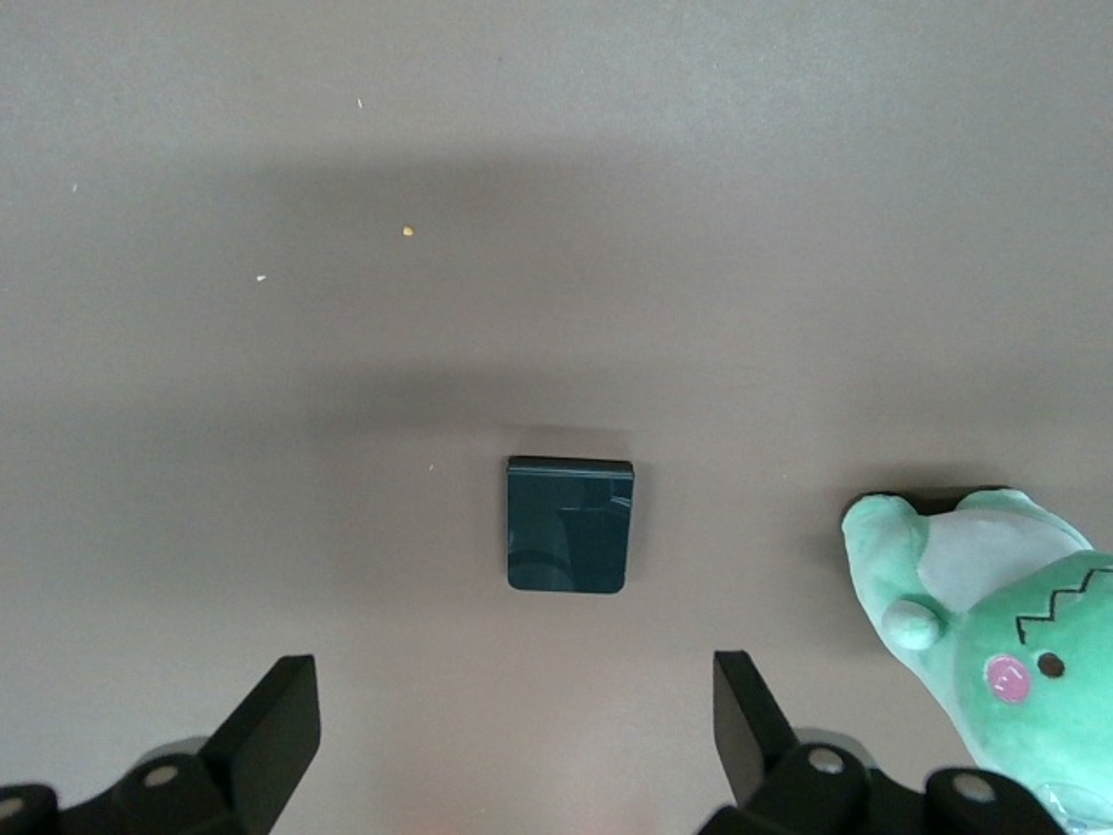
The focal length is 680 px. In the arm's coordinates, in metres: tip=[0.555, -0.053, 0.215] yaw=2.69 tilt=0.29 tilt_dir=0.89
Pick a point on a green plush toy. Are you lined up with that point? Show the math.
Green plush toy: at (986, 595)
Spot straight below the gripper: (562, 374)
Error right in the picture ~ 0.186 m
Error up in the picture ~ -0.063 m
Picture right, in the arm's axes = (cos(yaw), sin(yaw)) = (cos(2.69), sin(2.69)) = (-0.900, 0.436)
Picture up, in the arm's axes = (-sin(yaw), cos(yaw)) = (-0.436, -0.900)
Move = error right * picture right + error up * picture up = 0.186 * (-0.900, 0.436) + (-0.063) * (-0.436, -0.900) = (-0.140, 0.138) m
New position = tip + move = (0.555, -0.053) + (-0.140, 0.138) = (0.415, 0.085) m
Length of the move = sqrt((-0.140)**2 + 0.138**2) = 0.197 m
Lined up (within 0.02 m)? 0.197 >= 0.02, so no
